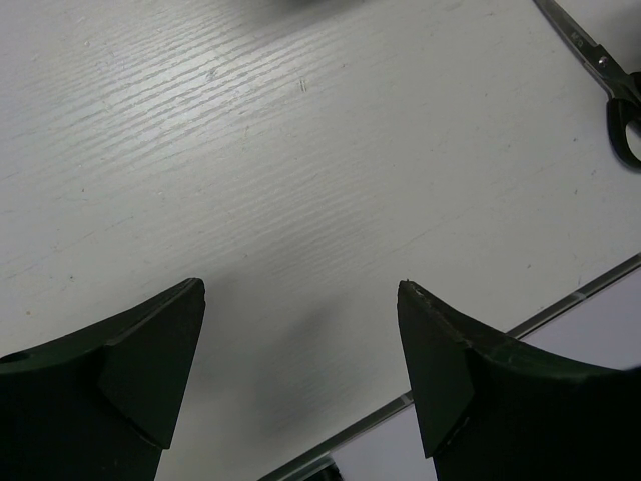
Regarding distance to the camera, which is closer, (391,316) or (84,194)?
(84,194)

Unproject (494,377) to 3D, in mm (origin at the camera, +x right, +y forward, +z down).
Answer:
(32, 68, 23)

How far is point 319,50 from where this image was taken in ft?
0.70

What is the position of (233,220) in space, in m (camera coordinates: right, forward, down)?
(-0.044, 0.218, -0.013)

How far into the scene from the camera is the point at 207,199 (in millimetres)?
213

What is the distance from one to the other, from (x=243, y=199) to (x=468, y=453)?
0.17 meters

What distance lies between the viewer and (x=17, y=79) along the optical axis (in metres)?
0.18

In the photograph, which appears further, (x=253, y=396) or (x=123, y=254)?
(x=253, y=396)

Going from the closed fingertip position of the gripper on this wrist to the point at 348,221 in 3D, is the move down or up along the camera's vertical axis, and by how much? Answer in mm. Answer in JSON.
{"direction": "up", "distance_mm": 30}

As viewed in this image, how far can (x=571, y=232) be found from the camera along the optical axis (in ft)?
0.90

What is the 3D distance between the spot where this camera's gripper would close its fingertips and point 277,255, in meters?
0.08

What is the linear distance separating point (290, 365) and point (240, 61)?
175mm

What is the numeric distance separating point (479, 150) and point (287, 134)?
12.2 centimetres

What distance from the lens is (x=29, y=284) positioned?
19.9 cm

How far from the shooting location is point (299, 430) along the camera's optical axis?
0.813 feet

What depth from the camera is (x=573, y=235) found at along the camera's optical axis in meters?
0.27

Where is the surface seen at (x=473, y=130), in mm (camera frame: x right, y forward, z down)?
(100, 243, -71)

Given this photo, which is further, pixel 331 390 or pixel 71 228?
pixel 331 390

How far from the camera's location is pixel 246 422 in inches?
9.40

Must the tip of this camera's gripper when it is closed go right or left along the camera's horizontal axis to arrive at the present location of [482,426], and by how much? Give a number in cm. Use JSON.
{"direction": "right", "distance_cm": 3.7}

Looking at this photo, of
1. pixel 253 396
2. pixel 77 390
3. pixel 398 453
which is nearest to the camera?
pixel 77 390

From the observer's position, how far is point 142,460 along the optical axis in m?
0.10

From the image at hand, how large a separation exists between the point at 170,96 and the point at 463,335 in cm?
18.2

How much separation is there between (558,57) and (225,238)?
23.8 cm

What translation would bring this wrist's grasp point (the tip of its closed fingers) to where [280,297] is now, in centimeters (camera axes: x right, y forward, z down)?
(-1.3, 8.2, 1.4)

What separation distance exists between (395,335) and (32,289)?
0.679 ft

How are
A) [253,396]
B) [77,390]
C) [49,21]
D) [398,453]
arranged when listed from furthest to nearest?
[398,453]
[253,396]
[49,21]
[77,390]
